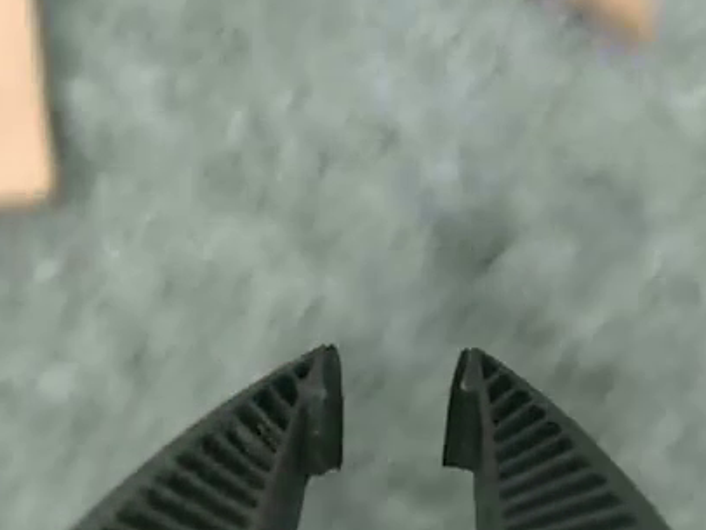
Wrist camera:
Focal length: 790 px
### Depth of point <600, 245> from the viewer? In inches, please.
7.0 inches

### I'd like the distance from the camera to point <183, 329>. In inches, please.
5.7 inches

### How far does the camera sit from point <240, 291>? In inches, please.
5.9 inches

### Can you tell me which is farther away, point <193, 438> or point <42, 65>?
point <42, 65>

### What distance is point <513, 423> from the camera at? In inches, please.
4.4 inches

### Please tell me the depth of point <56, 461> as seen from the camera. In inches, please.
5.4 inches

